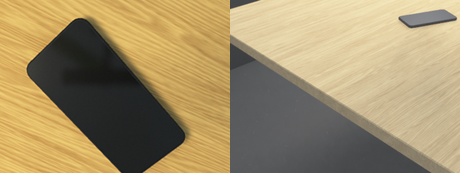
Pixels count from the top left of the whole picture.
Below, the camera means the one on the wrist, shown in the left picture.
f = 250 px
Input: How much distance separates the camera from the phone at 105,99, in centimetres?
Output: 23.3 cm
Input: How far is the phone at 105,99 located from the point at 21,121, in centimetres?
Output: 9.0 cm
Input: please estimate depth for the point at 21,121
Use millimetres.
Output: 245 mm
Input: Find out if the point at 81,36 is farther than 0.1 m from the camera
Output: Yes
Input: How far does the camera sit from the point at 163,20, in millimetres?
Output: 227 mm
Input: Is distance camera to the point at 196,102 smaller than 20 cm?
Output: No
